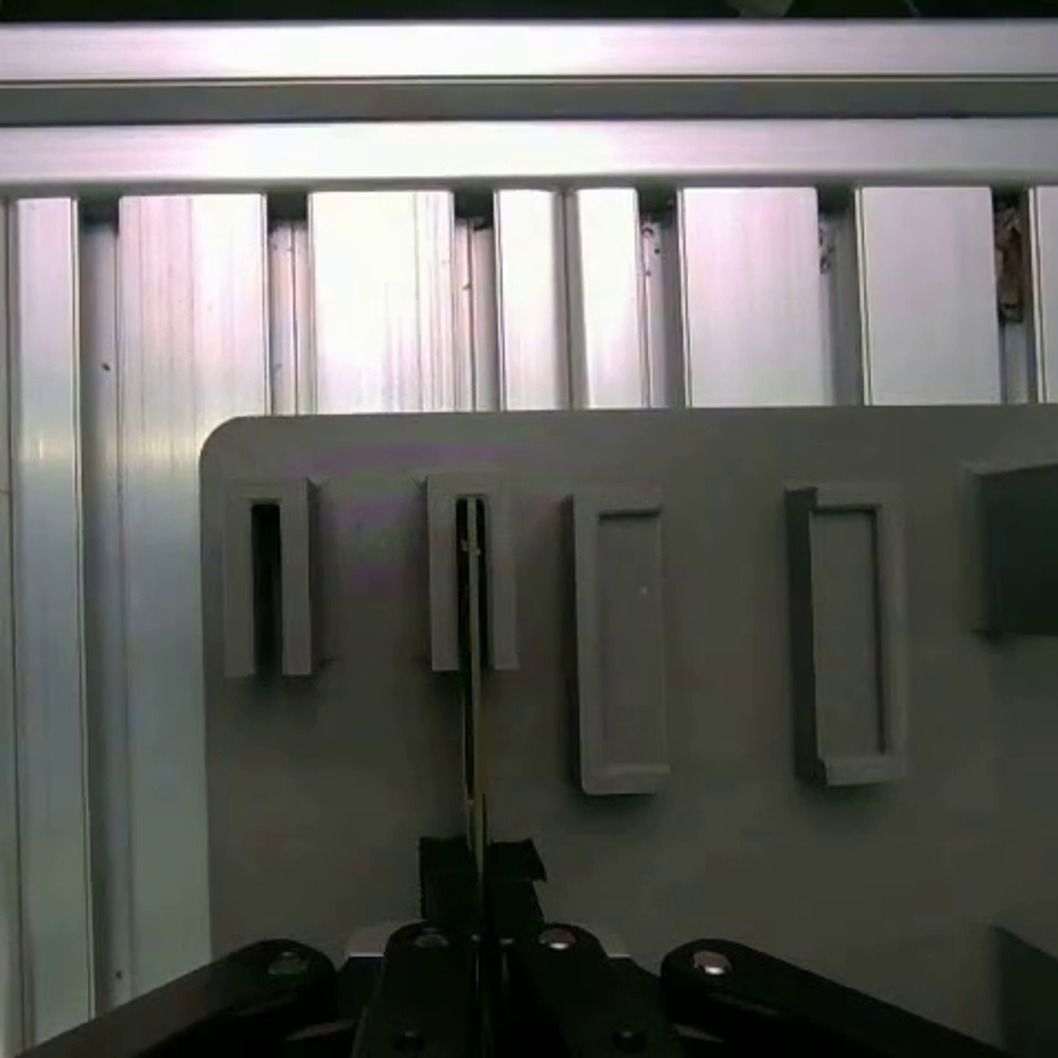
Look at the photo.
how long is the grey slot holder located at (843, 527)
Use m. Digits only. 0.057
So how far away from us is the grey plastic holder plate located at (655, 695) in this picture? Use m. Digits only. 0.169
